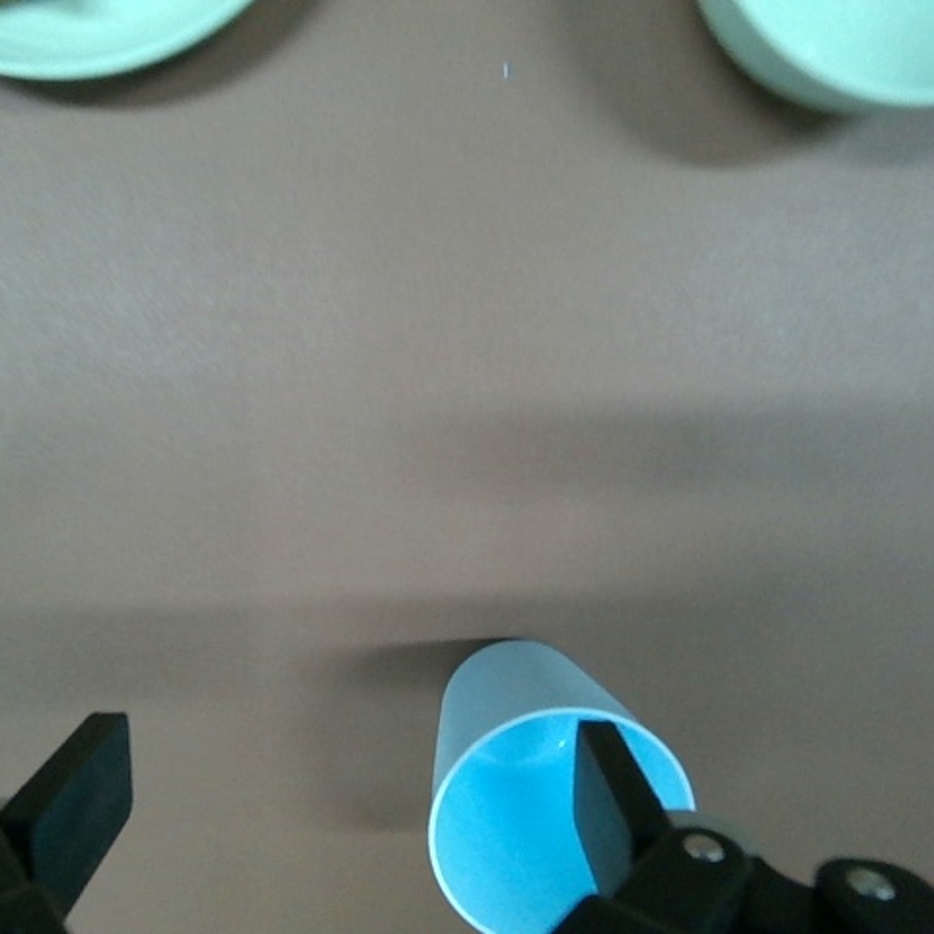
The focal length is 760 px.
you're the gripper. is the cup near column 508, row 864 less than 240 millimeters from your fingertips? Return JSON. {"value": true}
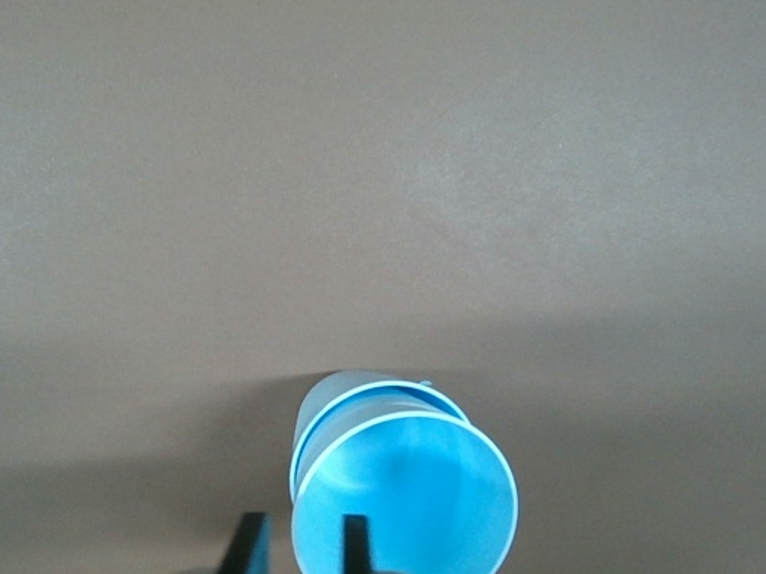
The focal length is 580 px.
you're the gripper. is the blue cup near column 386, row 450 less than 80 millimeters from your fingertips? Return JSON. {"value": false}
